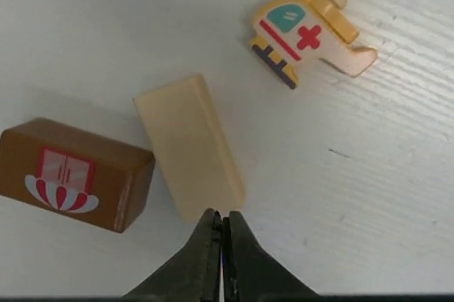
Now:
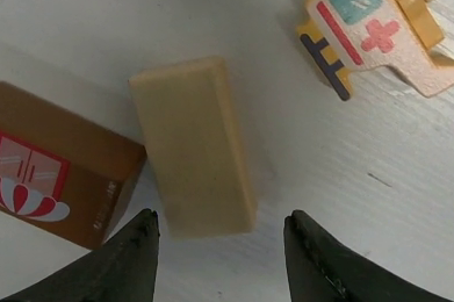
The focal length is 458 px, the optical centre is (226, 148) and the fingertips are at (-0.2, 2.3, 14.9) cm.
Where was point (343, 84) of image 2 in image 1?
[289, 77]
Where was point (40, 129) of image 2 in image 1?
[71, 143]
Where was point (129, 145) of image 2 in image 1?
[140, 151]
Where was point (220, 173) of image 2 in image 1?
[210, 162]
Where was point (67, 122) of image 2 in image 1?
[92, 138]
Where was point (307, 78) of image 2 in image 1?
[266, 79]
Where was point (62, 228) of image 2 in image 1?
[94, 217]
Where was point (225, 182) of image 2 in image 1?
[214, 169]
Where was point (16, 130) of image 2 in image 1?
[54, 143]
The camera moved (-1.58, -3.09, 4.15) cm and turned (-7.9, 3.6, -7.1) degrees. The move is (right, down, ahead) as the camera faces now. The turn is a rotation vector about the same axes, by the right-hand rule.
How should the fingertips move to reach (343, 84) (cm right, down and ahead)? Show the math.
Same point in image 1: (289, 77)
Lens distortion: small
Corrected for the turn = (289, 77) rotated by (7.9, -3.6, 7.1) degrees = (274, 18)
Shift in x = 274 - 343 = -69 px
Pixels from centre = 274 - 226 = 48 px
Depth = (focal length · move right - pixels from centre · move ahead) / shift = (458 · (-1.58) - 48 · 4.15) / (-69) = (-723.64 - 199.2) / (-69) = -922.84 / (-69) = 13.4 cm
Right of the camera = (x - centre x) · depth / focal length = (343 - 226) · 13.4 / 458 = 3.4 cm
Down from the camera = (y - centre y) · depth / focal length = (84 - 148) · 13.4 / 458 = -1.9 cm
From the fingertips = (right, down, depth) - fingertips = (3.4, -1.9, 13.4) - (-0.2, 2.3, 14.9) = (3.6, -4.2, -1.5) cm
If I closed now, would that point be between the fingertips? no
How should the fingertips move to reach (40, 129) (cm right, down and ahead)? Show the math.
Same point in image 1: (71, 143)
Lens distortion: small
Corrected for the turn = (71, 143) rotated by (7.9, -3.6, 7.1) degrees = (42, 57)
Shift in y = 57 - 129 = -72 px
Pixels from centre = 57 - 148 = -91 px
Depth = (focal length · move down - pixels from centre · move ahead) / shift = (458 · (-3.09) - (-91) · 4.15) / (-72) = (-1415.22 - (-377.65)) / (-72) = -1037.57 / (-72) = 14.4 cm
Right of the camera = (x - centre x) · depth / focal length = (40 - 226) · 14.4 / 458 = -5.8 cm
Down from the camera = (y - centre y) · depth / focal length = (129 - 148) · 14.4 / 458 = -0.6 cm
From the fingertips = (right, down, depth) - fingertips = (-5.8, -0.6, 14.4) - (-0.2, 2.3, 14.9) = (-5.6, -2.9, -0.5) cm
If I closed now, would that point be between the fingertips? no
